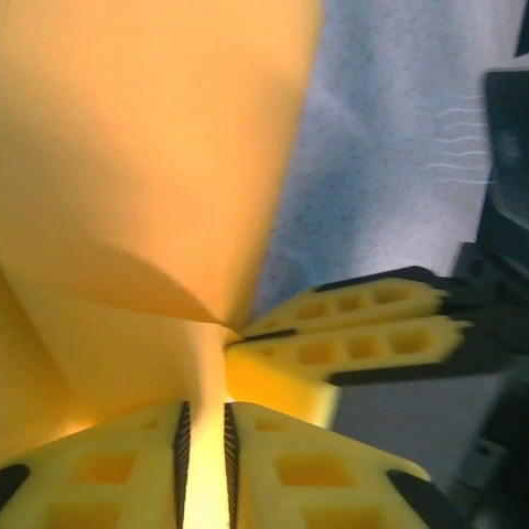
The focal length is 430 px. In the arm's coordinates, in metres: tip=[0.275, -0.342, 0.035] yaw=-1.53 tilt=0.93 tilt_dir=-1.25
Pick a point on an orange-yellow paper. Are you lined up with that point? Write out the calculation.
Orange-yellow paper: pixel (131, 127)
Spot straight below the gripper: (152, 395)
Gap right in the picture: about 0.002 m
Gap up in the picture: about 0.062 m
Picture right, in the arm's axes = (cos(yaw), sin(yaw)) = (cos(-1.53), sin(-1.53)) = (0.041, -0.999)
Picture up, in the arm's axes = (-sin(yaw), cos(yaw)) = (0.999, 0.041)
Move = gap right * picture right + gap up * picture up = 0.002 * (0.041, -0.999) + 0.062 * (0.999, 0.041) = (0.062, 0.001) m
Target = tip + move = (0.275, -0.342) + (0.062, 0.001) = (0.337, -0.341) m
Distance to move = sqrt(0.062^2 + 0.001^2) = 0.062 m
Lined up (within 0.02 m)? 0.062 >= 0.02, so no
